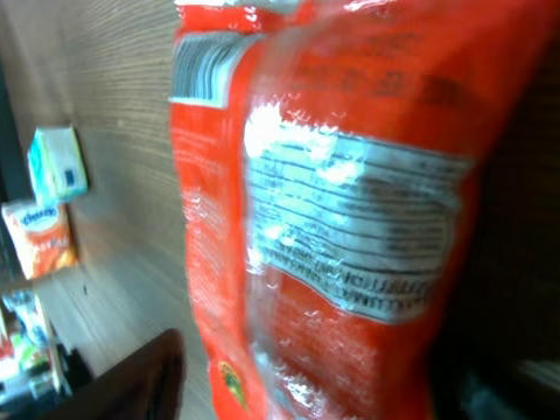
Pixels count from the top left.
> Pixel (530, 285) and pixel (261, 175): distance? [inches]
about 2.3 inches
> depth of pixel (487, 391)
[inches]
about 2.5 inches
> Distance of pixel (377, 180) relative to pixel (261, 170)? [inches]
about 0.9 inches
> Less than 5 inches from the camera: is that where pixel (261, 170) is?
yes
